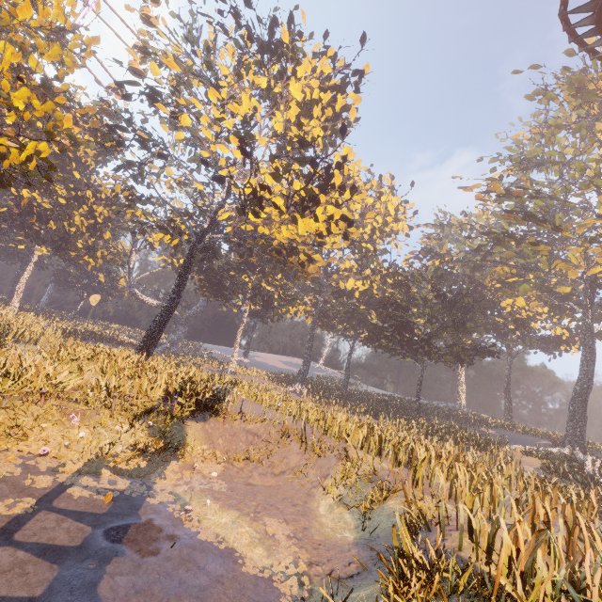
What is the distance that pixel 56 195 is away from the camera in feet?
132

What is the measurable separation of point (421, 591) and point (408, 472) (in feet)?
26.0

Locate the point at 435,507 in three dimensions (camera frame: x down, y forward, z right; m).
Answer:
(5.61, 8.17, 3.66)

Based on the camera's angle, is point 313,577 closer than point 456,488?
Yes

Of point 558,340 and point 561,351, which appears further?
point 561,351

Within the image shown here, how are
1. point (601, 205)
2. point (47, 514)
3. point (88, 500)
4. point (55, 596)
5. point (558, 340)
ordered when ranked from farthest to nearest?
point (558, 340) > point (601, 205) > point (88, 500) > point (47, 514) > point (55, 596)

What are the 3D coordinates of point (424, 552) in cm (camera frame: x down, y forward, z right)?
(507, 606, 249)

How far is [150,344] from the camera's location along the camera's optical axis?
2208 cm

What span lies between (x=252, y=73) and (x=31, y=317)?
1715 inches

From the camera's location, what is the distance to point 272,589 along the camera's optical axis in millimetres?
5945

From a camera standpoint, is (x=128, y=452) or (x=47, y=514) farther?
(x=128, y=452)

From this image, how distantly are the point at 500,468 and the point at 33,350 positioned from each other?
31397 millimetres

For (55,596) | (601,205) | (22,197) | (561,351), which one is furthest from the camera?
(561,351)

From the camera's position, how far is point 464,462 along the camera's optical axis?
12562 mm

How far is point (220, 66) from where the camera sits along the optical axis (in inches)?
615

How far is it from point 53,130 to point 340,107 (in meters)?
22.3

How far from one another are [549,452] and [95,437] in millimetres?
33140

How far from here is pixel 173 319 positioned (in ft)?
185

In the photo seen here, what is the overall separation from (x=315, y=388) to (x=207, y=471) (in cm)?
3933

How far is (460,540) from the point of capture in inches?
237

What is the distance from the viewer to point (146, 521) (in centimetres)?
695

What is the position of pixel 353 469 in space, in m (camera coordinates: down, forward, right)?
(6.06, 10.80, 1.87)

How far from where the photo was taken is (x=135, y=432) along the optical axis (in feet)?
31.9
